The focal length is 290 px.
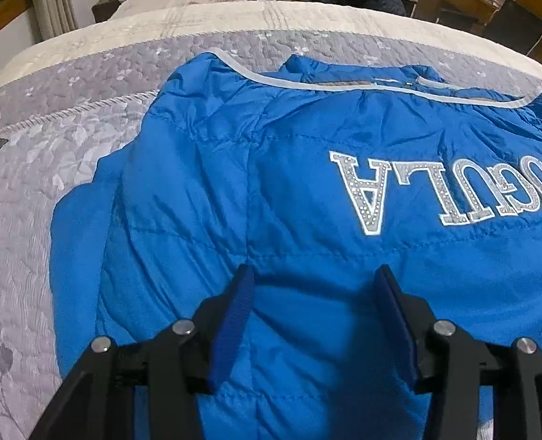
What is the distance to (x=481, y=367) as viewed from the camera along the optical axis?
55 mm

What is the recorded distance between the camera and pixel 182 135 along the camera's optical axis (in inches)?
5.93

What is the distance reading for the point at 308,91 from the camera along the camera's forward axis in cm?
19.9

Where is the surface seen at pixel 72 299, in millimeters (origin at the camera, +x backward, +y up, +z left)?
(-104, -36, 89)

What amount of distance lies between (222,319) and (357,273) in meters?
0.062

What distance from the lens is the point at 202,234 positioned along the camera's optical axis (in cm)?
12.6

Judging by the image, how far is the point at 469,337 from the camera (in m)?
0.063

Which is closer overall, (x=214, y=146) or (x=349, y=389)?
(x=349, y=389)

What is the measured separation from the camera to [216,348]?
7.5 centimetres

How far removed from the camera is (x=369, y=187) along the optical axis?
0.472 ft

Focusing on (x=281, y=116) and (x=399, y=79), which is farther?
(x=399, y=79)

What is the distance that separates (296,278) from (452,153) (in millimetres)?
137

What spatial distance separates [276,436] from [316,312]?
53 millimetres

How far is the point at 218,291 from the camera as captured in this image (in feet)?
0.376

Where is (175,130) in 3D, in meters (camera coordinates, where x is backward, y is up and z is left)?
(-0.150, 0.048, 0.054)

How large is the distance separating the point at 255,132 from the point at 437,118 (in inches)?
5.57

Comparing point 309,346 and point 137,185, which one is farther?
point 137,185

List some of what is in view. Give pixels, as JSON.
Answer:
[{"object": "bed", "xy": [19, 185]}]
